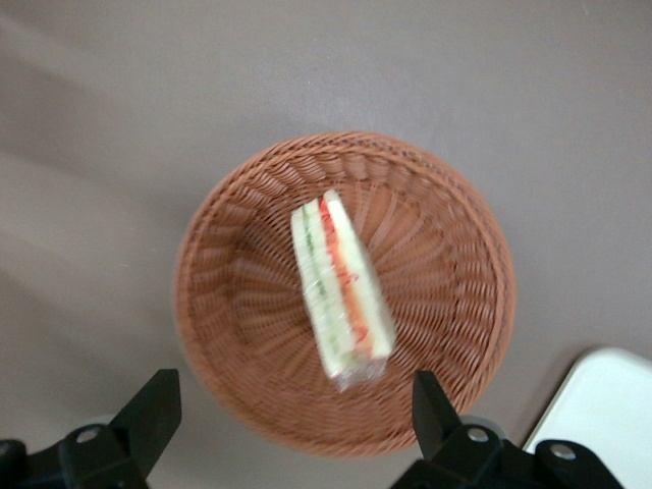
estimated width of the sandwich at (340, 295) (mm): 57
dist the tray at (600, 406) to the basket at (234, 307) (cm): 38.5
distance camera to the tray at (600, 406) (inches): 15.8
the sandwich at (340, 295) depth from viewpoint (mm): 288
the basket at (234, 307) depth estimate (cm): 38.7
